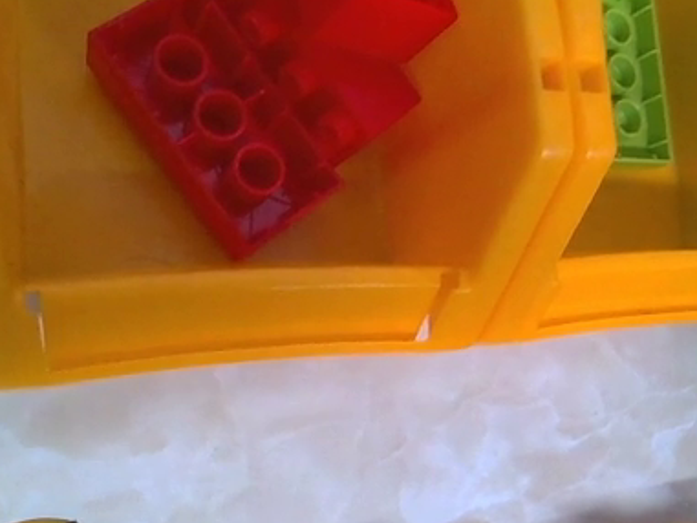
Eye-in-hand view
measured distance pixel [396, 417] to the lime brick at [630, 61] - 14.6 cm
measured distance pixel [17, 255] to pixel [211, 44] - 7.3 cm
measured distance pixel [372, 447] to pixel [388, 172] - 8.1 cm
